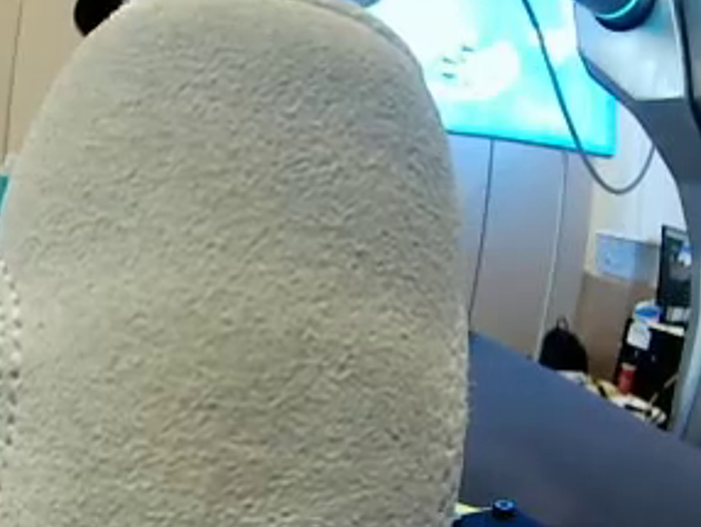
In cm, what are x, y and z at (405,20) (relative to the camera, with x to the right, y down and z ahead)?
(27.8, -95.3, 192.9)

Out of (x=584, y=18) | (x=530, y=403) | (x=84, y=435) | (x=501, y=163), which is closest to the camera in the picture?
(x=84, y=435)

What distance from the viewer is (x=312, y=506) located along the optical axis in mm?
47

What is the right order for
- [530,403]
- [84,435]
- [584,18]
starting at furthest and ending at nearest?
[584,18] → [530,403] → [84,435]

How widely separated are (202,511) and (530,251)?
2820 mm

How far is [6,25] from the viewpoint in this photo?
74.51 inches

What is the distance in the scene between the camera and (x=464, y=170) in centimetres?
251.5

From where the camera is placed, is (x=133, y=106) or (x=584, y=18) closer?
(x=133, y=106)

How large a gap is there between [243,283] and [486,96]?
1.958 metres

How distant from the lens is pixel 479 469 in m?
0.221

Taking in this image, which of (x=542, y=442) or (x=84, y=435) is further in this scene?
(x=542, y=442)

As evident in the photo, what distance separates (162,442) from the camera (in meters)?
0.044

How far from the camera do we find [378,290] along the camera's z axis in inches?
2.17

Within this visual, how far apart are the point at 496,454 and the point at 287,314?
22.3cm

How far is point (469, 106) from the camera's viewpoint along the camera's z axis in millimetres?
1862

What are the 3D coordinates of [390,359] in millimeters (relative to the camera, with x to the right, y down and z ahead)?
(4, 10, 54)

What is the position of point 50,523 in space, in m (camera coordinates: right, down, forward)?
(-0.028, 0.026, 0.040)

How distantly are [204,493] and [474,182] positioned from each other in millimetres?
2611

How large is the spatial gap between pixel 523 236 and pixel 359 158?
2.761 metres

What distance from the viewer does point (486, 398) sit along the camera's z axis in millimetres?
319

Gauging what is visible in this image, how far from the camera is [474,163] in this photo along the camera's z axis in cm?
252.3

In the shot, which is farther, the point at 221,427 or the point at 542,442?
the point at 542,442

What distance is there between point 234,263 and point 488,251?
2.668 m
